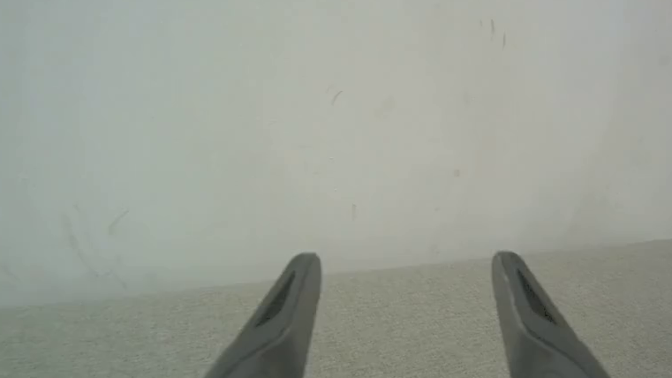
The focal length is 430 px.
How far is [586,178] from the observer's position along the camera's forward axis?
56.5 cm

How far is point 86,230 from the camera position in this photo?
1.464ft

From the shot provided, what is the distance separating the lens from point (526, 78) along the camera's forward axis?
1.580 feet

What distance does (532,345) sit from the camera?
7.2 cm

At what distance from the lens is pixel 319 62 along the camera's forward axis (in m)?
0.43

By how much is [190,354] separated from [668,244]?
521 millimetres

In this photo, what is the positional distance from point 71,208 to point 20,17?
0.16 metres

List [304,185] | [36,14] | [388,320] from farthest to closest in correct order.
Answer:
[304,185]
[36,14]
[388,320]

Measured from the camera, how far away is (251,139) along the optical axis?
445mm

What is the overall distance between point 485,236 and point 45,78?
480mm

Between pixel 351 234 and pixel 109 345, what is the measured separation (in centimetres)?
28.4

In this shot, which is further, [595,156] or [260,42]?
[595,156]

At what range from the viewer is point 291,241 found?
498 mm

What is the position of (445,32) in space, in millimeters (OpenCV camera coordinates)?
(110, -159, 442)

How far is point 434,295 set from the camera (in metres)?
0.33

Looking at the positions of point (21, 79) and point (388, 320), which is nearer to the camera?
point (388, 320)

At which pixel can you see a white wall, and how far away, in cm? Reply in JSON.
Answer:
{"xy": [391, 71], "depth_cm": 44.7}

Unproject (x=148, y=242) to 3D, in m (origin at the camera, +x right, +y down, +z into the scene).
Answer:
(-0.180, 0.054, 0.463)
